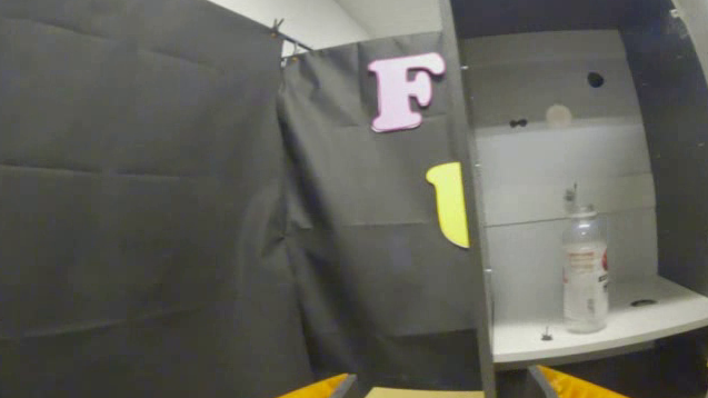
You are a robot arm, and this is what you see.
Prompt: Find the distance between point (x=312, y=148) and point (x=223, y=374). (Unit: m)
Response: It's about 0.944m.

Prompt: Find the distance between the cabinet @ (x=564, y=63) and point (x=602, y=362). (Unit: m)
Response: It's about 0.796m.

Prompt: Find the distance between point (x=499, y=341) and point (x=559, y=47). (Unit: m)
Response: It's about 0.729m.

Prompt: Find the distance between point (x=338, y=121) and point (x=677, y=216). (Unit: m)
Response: It's about 1.175m.

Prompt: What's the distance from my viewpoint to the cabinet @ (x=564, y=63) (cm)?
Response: It's roughly 65.0cm from the lens.

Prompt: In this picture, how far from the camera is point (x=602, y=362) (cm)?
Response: The camera is 56.6cm from point (x=602, y=362).

